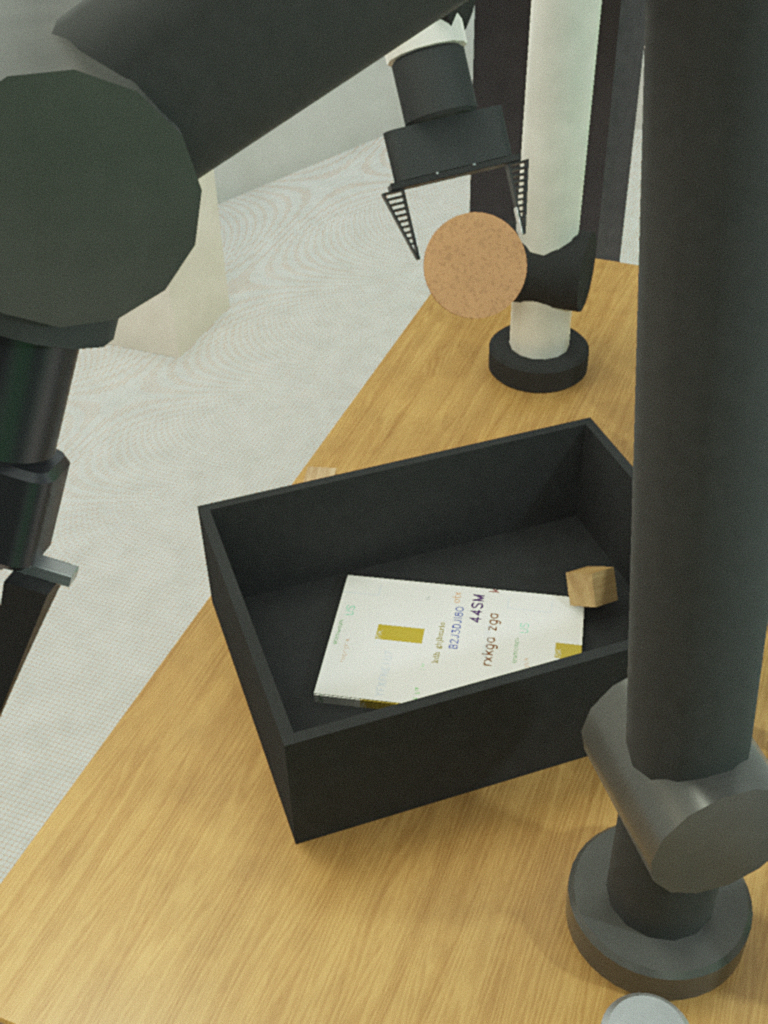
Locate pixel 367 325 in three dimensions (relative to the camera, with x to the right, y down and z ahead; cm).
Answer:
(-4.6, -51.7, 329.1)

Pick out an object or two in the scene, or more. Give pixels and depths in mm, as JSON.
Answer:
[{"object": "book", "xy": [437, 639], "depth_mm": 1098}, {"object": "block", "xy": [591, 586], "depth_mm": 1099}]

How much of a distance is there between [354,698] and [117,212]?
2.175 feet

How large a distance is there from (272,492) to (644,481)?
55.5 centimetres

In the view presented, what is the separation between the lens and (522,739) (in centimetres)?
96.0

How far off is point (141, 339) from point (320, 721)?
2317mm

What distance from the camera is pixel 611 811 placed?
961 millimetres

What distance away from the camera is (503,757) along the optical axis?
0.966 m

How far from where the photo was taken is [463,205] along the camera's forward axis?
3879 millimetres

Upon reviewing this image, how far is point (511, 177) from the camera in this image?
1.057m

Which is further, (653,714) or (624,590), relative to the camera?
(624,590)

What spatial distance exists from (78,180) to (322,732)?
0.529 m

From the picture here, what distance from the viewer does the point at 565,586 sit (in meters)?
1.165

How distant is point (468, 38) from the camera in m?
4.462

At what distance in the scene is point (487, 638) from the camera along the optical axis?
1.097 m

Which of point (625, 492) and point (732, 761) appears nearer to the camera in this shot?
point (732, 761)

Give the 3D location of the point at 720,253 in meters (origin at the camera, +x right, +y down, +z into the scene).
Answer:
(0.139, -0.107, 0.491)

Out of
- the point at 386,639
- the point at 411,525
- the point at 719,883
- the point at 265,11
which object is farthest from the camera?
the point at 411,525
